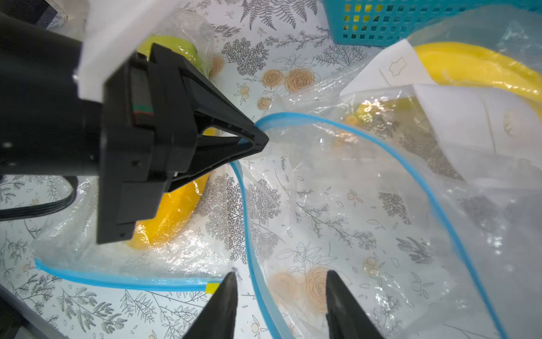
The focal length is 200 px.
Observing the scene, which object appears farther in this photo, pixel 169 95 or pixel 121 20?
pixel 169 95

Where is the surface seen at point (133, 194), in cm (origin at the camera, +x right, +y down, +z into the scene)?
(-5.8, 1.0, 8.7)

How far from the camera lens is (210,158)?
13.4 cm

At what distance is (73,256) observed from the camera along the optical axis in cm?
27.3

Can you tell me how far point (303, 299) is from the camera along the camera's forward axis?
199 millimetres

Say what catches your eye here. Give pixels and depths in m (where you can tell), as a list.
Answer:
- yellow banana (483, 70)
- white paper card (452, 112): 0.106 m
- clear zip-top bag (344, 189)

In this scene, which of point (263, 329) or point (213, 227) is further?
point (213, 227)

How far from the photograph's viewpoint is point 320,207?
22.1cm

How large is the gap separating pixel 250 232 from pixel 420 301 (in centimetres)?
17.5

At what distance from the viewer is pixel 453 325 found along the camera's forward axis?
166 mm

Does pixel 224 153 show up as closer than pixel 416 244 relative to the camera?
Yes

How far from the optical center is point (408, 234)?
0.635ft

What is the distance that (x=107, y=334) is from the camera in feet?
0.769

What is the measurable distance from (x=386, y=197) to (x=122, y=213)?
0.711ft

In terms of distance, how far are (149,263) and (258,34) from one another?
1.133 ft

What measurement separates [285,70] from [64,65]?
0.839 ft

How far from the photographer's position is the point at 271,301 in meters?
0.205

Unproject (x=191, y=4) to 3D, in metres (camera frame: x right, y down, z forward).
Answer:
(-0.150, -0.293, 0.385)
